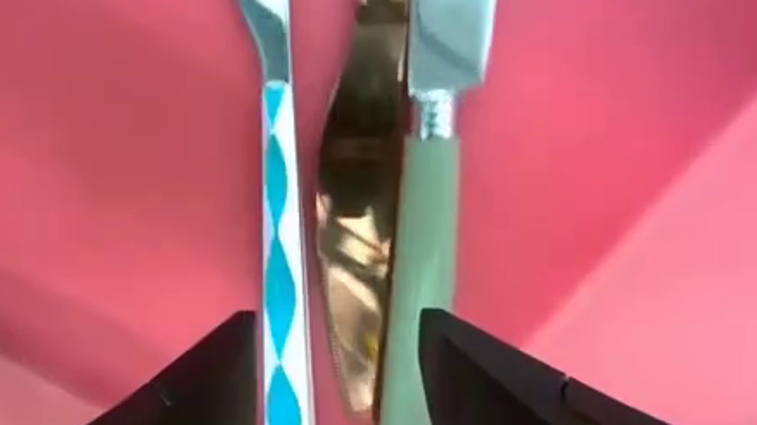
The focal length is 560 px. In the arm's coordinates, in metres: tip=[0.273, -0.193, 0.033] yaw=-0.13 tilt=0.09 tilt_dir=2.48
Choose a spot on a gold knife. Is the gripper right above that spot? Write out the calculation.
Gold knife: pixel (353, 265)
Spot straight below the gripper: (348, 276)
Offset right in the picture ≈ 0.002 m
Offset up in the picture ≈ 0.003 m
Picture right, in the arm's axes = (cos(yaw), sin(yaw)) = (cos(-0.13), sin(-0.13)) = (0.992, -0.130)
Picture up, in the arm's axes = (-sin(yaw), cos(yaw)) = (0.130, 0.992)
Move = offset right × picture right + offset up × picture up = 0.002 × (0.992, -0.130) + 0.003 × (0.130, 0.992) = (0.002, 0.003) m
New position = tip + move = (0.273, -0.193) + (0.002, 0.003) = (0.275, -0.190) m
Distance to move = √(0.002² + 0.003²) = 0.004 m
Lined up (within 0.02 m)? 0.004 < 0.02, so yes
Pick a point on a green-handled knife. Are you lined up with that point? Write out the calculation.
Green-handled knife: pixel (417, 265)
Spot straight below the gripper: (348, 276)
Offset right in the picture ≈ 0.017 m
Offset up in the picture ≈ 0.004 m
Picture right, in the arm's axes = (cos(yaw), sin(yaw)) = (cos(-0.13), sin(-0.13)) = (0.992, -0.130)
Picture up, in the arm's axes = (-sin(yaw), cos(yaw)) = (0.130, 0.992)
Move = offset right × picture right + offset up × picture up = 0.017 × (0.992, -0.130) + 0.004 × (0.130, 0.992) = (0.017, 0.002) m
New position = tip + move = (0.273, -0.193) + (0.017, 0.002) = (0.290, -0.191) m
Distance to move = √(0.017² + 0.002²) = 0.017 m
Lined up (within 0.02 m)? 0.017 < 0.02, so yes
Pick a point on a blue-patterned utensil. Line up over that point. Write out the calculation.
Blue-patterned utensil: pixel (280, 282)
Spot straight below the gripper: (348, 276)
Offset right in the picture ≈ -0.016 m
Offset up in the picture ≈ -0.001 m
Picture right, in the arm's axes = (cos(yaw), sin(yaw)) = (cos(-0.13), sin(-0.13)) = (0.992, -0.130)
Picture up, in the arm's axes = (-sin(yaw), cos(yaw)) = (0.130, 0.992)
Move = offset right × picture right + offset up × picture up = -0.016 × (0.992, -0.130) + (-0.001) × (0.130, 0.992) = (-0.016, 0.001) m
New position = tip + move = (0.273, -0.193) + (-0.016, 0.001) = (0.257, -0.192) m
Distance to move = √((-0.016)² + 0.001²) = 0.016 m
Lined up to begin with (within 0.02 m)? 0.016 < 0.02, so yes
